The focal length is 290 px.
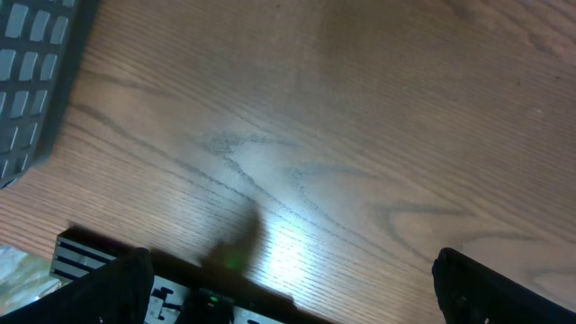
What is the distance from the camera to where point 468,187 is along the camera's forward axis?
332 mm

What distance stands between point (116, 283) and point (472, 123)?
350 mm

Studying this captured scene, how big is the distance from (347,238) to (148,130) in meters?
0.268

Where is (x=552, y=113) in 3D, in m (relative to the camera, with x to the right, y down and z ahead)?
(0.281, -0.052, 0.310)

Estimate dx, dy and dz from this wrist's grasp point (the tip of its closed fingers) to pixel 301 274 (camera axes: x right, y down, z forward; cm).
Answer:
(1.6, 10.8, 27.3)

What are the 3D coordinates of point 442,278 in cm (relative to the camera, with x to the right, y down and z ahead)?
(4.6, 3.5, 8.7)

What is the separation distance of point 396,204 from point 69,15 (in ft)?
1.279

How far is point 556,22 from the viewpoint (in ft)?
0.951

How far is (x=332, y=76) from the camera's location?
0.312 meters

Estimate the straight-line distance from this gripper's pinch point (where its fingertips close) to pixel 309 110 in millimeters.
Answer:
245

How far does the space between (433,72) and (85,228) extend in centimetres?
45.2

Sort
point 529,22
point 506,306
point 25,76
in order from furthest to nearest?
point 529,22
point 25,76
point 506,306

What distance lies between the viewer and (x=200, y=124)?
0.331 meters

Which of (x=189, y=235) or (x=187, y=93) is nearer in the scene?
(x=187, y=93)

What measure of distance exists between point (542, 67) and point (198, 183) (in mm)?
393

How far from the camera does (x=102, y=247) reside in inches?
14.37

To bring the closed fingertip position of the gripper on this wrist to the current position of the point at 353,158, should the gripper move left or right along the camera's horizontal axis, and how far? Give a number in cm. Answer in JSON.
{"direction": "right", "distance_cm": 7.2}

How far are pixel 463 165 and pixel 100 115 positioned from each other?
418 millimetres

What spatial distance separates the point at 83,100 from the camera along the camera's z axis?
1.087 feet

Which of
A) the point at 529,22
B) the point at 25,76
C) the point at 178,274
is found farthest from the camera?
the point at 178,274

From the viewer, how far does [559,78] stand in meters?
0.302

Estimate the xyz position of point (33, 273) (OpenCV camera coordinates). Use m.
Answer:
(-0.342, 0.147, 0.386)

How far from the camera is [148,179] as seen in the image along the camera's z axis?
35.0cm

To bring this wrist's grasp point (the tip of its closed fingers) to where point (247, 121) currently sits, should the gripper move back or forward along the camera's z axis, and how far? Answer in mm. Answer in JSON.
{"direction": "forward", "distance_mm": 233}

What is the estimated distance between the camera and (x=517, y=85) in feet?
1.001

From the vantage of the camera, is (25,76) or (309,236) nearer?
(25,76)

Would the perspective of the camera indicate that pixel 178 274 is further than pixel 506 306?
Yes
